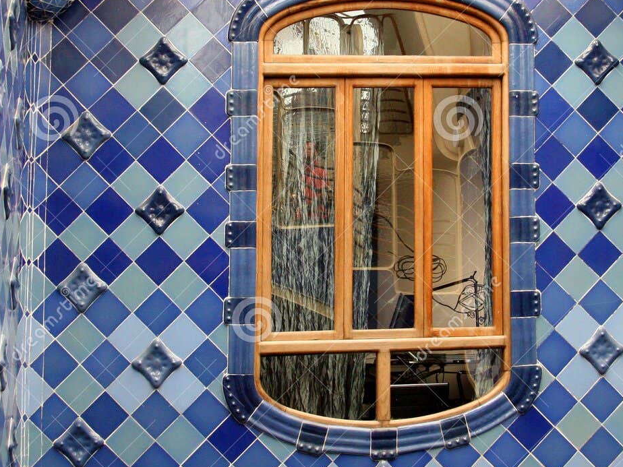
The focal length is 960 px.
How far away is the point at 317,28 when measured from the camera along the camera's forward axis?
4.30 meters

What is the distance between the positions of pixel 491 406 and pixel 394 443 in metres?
0.45

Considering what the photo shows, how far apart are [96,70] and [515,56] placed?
1829 mm

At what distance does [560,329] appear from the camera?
4193mm

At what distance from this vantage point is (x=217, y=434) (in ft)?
13.5

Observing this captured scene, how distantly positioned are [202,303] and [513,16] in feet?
6.08

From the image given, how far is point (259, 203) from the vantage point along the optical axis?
13.8 feet

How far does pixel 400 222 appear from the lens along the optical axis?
14.0 ft

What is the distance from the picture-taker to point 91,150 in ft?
13.7

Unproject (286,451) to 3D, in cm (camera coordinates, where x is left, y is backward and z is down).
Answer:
(10, -412, 93)

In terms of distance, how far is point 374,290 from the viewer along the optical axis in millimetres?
4265

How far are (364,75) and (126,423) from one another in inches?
71.7

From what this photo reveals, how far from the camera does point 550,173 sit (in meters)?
4.22

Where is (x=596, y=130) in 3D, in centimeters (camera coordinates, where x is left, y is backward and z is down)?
(-126, -423, -46)

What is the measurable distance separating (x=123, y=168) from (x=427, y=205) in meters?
1.33

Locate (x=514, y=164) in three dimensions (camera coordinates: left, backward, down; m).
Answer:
(-0.89, -4.20, -0.31)

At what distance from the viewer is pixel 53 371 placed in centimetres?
413

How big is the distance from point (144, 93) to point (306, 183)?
2.62ft
